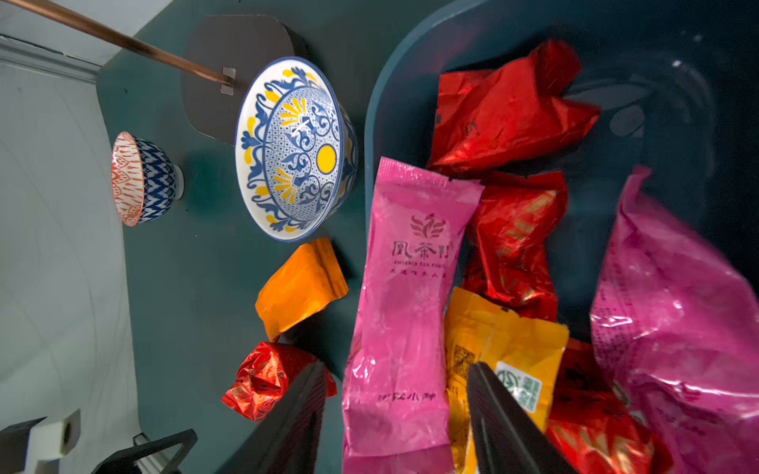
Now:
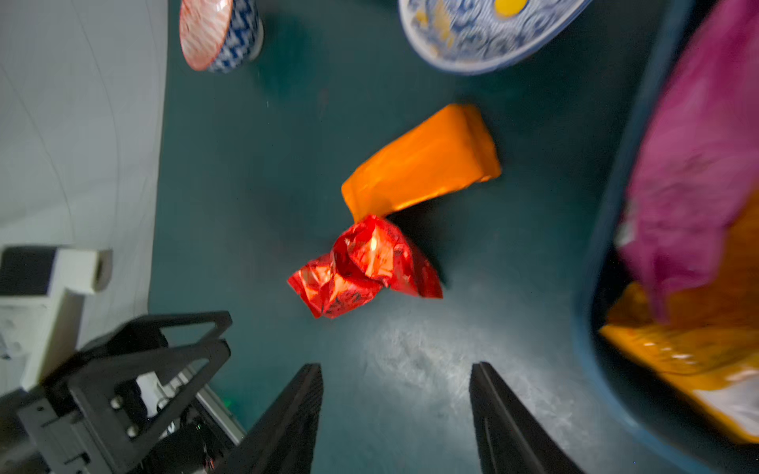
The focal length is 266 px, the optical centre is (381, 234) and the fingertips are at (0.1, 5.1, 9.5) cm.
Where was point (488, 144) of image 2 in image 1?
[336, 269]
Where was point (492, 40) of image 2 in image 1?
[322, 189]
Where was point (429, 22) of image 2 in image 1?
[269, 190]
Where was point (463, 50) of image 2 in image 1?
[305, 199]
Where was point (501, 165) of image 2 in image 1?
[348, 284]
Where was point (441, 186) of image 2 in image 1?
[306, 311]
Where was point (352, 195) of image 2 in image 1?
[261, 313]
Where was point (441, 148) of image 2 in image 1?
[302, 279]
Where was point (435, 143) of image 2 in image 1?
[298, 275]
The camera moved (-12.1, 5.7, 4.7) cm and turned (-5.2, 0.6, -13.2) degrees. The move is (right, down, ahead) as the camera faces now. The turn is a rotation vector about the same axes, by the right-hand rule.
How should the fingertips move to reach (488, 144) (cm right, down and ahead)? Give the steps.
Match in image 1: (336, 269)
Lens distortion: small
Without the rotation = (336, 269) rotated by (5.2, -0.6, 13.2) degrees = (329, 233)
Disparity in x = 329 - 488 = -159 px
Pixels from centre = 329 - 381 = -52 px
Depth = (focal length · move right - pixels from centre · move ahead) / disparity = (266 · (-12.1) - (-52) · 4.7) / (-159) = (-3218.6 - (-244.4)) / (-159) = -2974.2 / (-159) = 18.7 cm
Right of the camera ≈ 7.5 cm
Down from the camera ≈ -5.8 cm
Offset = (right, down, depth) - fingertips = (7.5, -5.8, 18.7) - (0.1, 5.1, 9.5) = (7.4, -10.9, 9.2) cm
If I closed now, would that point be between the fingertips? no
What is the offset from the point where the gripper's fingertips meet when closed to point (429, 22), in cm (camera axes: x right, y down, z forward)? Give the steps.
Match in image 1: (269, 190)
Lens distortion: small
Without the rotation = (269, 190) rotated by (5.2, -0.6, 13.2) degrees = (279, 139)
Disparity in x = 279 - 429 = -150 px
Pixels from centre = 279 - 381 = -102 px
Depth = (focal length · move right - pixels from centre · move ahead) / disparity = (266 · (-12.1) - (-102) · 4.7) / (-150) = (-3218.6 - (-479.4)) / (-150) = -2739.2 / (-150) = 18.3 cm
Right of the camera ≈ 3.3 cm
Down from the camera ≈ -13.6 cm
Offset = (right, down, depth) - fingertips = (3.3, -13.6, 18.3) - (0.1, 5.1, 9.5) = (3.2, -18.7, 8.8) cm
If I closed now, would that point be between the fingertips? no
